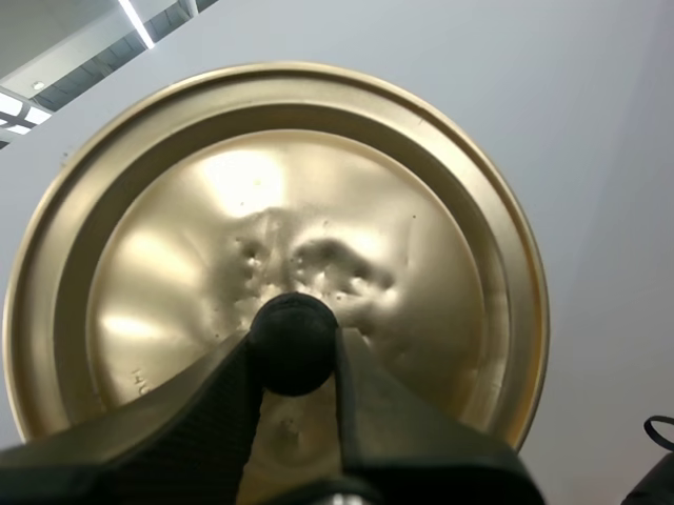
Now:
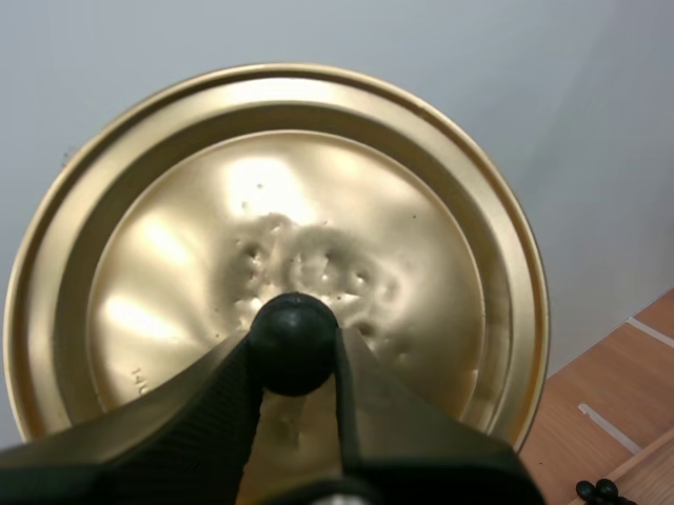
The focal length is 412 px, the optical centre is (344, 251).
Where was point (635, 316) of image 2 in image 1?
out of view
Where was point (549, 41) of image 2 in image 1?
[572, 146]
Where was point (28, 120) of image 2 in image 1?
hidden
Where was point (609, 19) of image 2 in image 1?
[623, 116]
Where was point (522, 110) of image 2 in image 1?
[563, 204]
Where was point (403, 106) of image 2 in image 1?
moved
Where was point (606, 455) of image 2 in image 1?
out of view
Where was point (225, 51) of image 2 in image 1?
hidden
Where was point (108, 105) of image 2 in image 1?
hidden
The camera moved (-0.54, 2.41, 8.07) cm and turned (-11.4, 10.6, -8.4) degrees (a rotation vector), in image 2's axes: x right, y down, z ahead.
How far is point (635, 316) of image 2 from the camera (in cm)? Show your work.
Match in image 1: out of view, so can't triangulate
Depth by eye: about 64.2 cm
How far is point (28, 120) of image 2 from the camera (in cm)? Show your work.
Match in image 1: hidden, so can't triangulate
Depth by eye: about 26.0 cm
